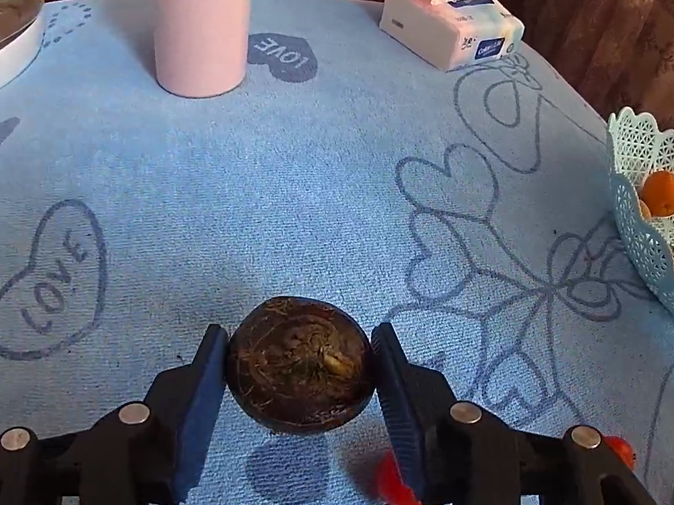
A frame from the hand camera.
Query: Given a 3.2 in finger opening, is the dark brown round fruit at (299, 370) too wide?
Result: No.
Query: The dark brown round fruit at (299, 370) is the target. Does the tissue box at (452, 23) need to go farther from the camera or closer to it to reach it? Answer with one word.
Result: Closer.
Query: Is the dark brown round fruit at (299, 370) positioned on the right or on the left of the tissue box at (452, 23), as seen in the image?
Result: Left.
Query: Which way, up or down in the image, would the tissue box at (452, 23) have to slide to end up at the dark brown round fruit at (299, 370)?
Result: Down.
